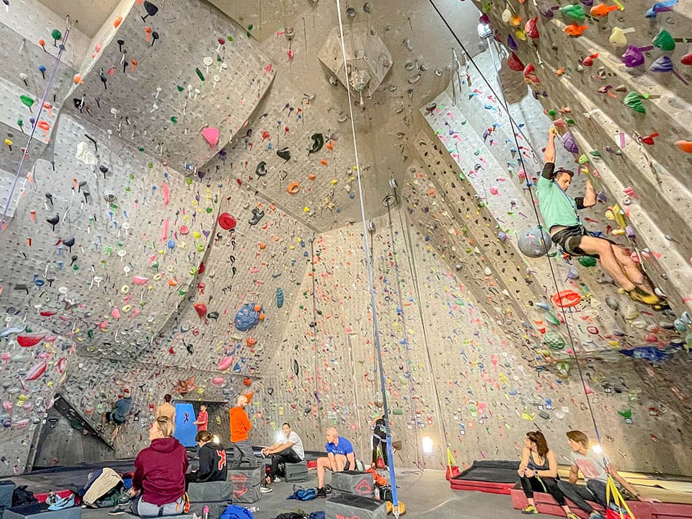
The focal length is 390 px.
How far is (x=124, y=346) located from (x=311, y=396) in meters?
3.31

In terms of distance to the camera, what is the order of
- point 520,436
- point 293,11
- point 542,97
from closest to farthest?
point 542,97
point 293,11
point 520,436

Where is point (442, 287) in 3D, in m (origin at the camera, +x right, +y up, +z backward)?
(1.55, -0.45, -6.29)

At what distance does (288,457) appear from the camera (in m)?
4.88

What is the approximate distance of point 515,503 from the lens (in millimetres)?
3399

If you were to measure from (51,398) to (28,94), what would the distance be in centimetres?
363

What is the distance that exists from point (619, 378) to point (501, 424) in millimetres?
1601

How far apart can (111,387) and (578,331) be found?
617cm

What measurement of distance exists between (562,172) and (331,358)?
5.13 meters

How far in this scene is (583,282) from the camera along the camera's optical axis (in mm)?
4001

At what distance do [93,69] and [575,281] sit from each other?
537 cm

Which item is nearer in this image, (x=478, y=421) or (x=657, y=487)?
(x=657, y=487)

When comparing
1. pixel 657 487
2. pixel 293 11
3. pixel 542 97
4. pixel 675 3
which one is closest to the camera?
pixel 675 3

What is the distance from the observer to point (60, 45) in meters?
3.81

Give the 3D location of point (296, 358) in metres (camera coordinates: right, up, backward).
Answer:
(-0.96, -1.90, -7.38)

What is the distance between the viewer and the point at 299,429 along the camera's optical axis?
7.17 metres

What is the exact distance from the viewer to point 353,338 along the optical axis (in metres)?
6.94

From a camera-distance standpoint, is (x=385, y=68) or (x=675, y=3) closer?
(x=675, y=3)

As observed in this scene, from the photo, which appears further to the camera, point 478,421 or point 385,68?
point 478,421

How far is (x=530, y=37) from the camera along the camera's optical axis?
260 cm

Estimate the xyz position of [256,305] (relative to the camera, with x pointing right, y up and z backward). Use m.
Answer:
(-1.59, -0.81, -6.76)

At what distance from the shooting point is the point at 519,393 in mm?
5349

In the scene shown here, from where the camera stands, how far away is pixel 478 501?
3774mm
